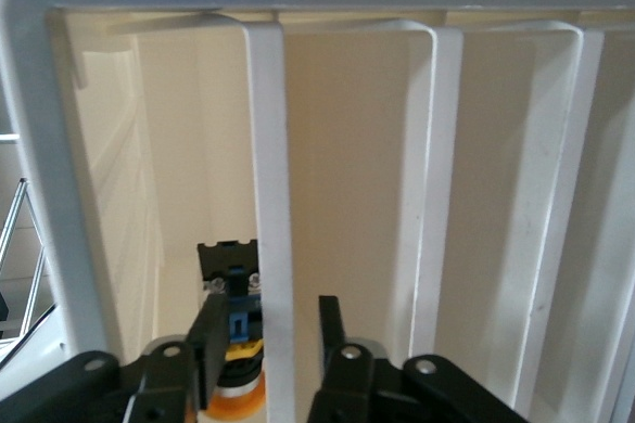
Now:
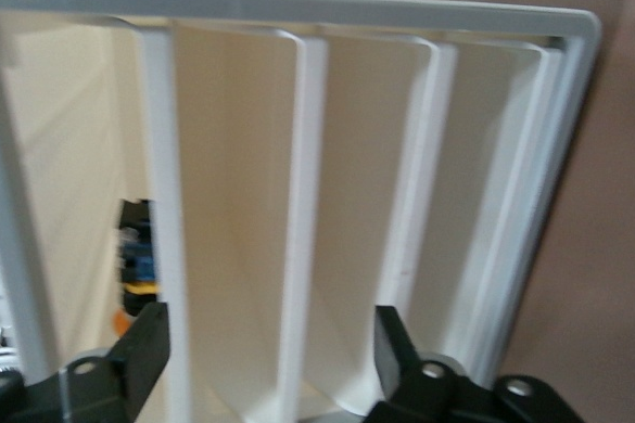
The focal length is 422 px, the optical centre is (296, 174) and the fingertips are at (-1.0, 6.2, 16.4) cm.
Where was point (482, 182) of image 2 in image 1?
[603, 196]
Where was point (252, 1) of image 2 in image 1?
out of view
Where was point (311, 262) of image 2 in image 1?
[435, 304]
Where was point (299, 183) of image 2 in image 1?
[424, 208]
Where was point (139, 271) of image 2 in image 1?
[230, 331]
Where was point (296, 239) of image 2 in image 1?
[420, 277]
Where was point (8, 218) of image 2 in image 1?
[78, 256]
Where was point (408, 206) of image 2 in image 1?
[542, 227]
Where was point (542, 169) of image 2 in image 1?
out of view
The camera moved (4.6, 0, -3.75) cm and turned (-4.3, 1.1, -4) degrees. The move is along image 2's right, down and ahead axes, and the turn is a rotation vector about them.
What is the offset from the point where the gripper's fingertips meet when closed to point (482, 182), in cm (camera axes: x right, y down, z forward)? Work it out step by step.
Match in image 1: (603, 196)
Lens distortion: small
Corrected for the turn = (603, 196) rotated by (4.3, -1.1, 4) degrees = (589, 185)
Parallax in x = 589 - 482 = 107 px
Pixels from centre = 589 - 296 = 293 px
Depth = (focal length * move right - pixels from centre * move ahead) / parallax = (422 * 4.6 - 293 * (-3.75)) / 107 = (1941.2 - (-1098.75)) / 107 = 3039.95 / 107 = 28.4 cm
Right of the camera = (x - centre x) * depth / focal length = (482 - 296) * 28.4 / 422 = 12.5 cm
Down from the camera = (y - centre y) * depth / focal length = (182 - 174) * 28.4 / 422 = 0.5 cm
Offset = (right, down, depth) - fingertips = (12.5, 0.5, 28.4) - (-1.0, 6.2, 16.4) = (13.5, -5.7, 12.0) cm
Would closing now pinch that exact spot? no
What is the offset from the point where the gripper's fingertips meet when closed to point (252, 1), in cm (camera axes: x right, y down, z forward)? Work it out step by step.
Match in image 1: out of view, so can't triangulate
Depth by eye ≈ 16.0 cm
Right of the camera = (x - centre x) * depth / focal length = (252 - 296) * 16.0 / 422 = -1.7 cm
Down from the camera = (y - centre y) * depth / focal length = (1 - 174) * 16.0 / 422 = -6.6 cm
Offset = (right, down, depth) - fingertips = (-1.7, -6.6, 16.0) - (-1.0, 6.2, 16.4) = (-0.7, -12.8, -0.4) cm
Would closing now pinch that exact spot? no
